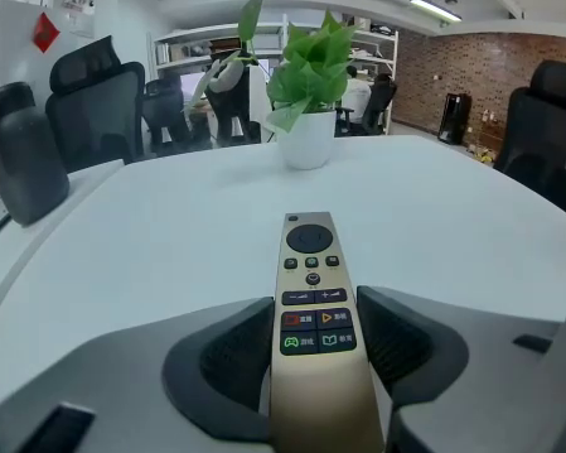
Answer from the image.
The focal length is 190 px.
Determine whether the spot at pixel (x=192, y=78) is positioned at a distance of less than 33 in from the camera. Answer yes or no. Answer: no
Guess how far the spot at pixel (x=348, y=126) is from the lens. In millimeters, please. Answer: 2156 mm
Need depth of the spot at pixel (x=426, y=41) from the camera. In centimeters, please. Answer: 242.3 cm
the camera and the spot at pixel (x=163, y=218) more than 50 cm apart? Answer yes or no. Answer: no
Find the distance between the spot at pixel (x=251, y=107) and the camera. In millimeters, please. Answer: 1243 mm
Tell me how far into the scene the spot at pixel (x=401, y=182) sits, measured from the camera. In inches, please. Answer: 9.0 in
